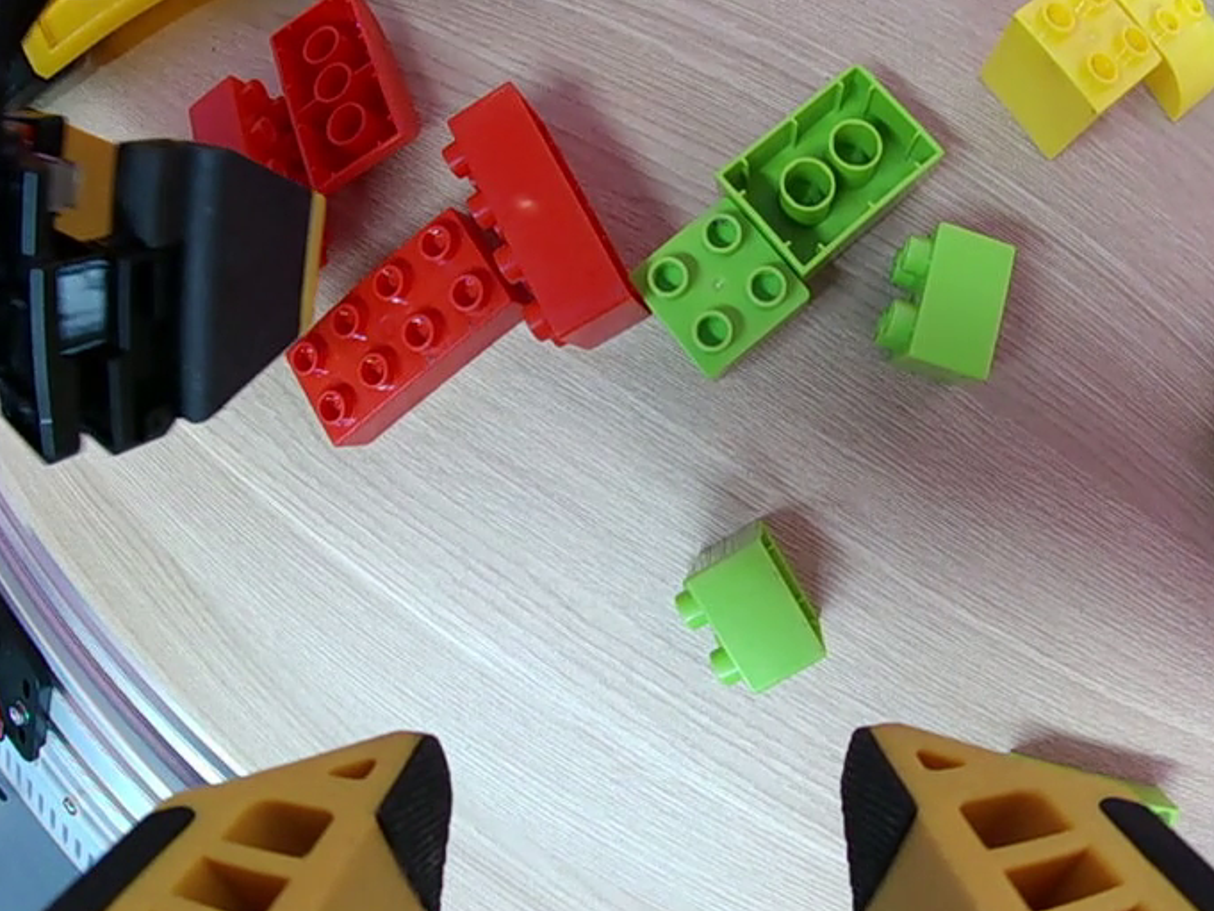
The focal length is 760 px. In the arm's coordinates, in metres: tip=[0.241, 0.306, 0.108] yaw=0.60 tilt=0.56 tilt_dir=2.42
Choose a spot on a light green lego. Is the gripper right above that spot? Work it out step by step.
Light green lego: pixel (747, 598)
Where the gripper would land: (697, 635)
Gap right in the picture ≈ 0.011 m
Gap up in the picture ≈ 0.009 m
Picture right, in the arm's axes = (cos(yaw), sin(yaw)) = (cos(0.60), sin(0.60)) = (0.825, 0.565)
Picture up, in the arm's axes = (-sin(yaw), cos(yaw)) = (-0.565, 0.825)
Move = gap right × picture right + gap up × picture up = 0.011 × (0.825, 0.565) + 0.009 × (-0.565, 0.825) = (0.004, 0.014) m
Target = tip + move = (0.241, 0.306) + (0.004, 0.014) = (0.245, 0.320) m
Distance to move = √(0.004² + 0.014²) = 0.015 m
Lined up (within 0.02 m)? 0.015 < 0.02, so yes
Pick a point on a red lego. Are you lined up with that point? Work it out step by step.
Red lego: pixel (555, 252)
Where the gripper would land: (697, 635)
Gap right in the picture ≈ -0.030 m
Gap up in the picture ≈ 0.087 m
Picture right, in the arm's axes = (cos(yaw), sin(yaw)) = (cos(0.60), sin(0.60)) = (0.825, 0.565)
Picture up, in the arm's axes = (-sin(yaw), cos(yaw)) = (-0.565, 0.825)
Move = gap right × picture right + gap up × picture up = -0.030 × (0.825, 0.565) + 0.087 × (-0.565, 0.825) = (-0.074, 0.055) m
Target = tip + move = (0.241, 0.306) + (-0.074, 0.055) = (0.167, 0.361) m
Distance to move = √((-0.074)² + 0.055²) = 0.092 m
Lined up (within 0.02 m)? 0.092 ≥ 0.02, so no
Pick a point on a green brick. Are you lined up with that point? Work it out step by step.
Green brick: pixel (831, 168)
Where the gripper would land: (697, 635)
Gap right in the picture ≈ 0.035 m
Gap up in the picture ≈ 0.109 m
Picture right, in the arm's axes = (cos(yaw), sin(yaw)) = (cos(0.60), sin(0.60)) = (0.825, 0.565)
Picture up, in the arm's axes = (-sin(yaw), cos(yaw)) = (-0.565, 0.825)
Move = gap right × picture right + gap up × picture up = 0.035 × (0.825, 0.565) + 0.109 × (-0.565, 0.825) = (-0.033, 0.110) m
Target = tip + move = (0.241, 0.306) + (-0.033, 0.110) = (0.208, 0.416) m
Distance to move = √((-0.033)² + 0.110²) = 0.115 m
Lined up (within 0.02 m)? 0.115 ≥ 0.02, so no
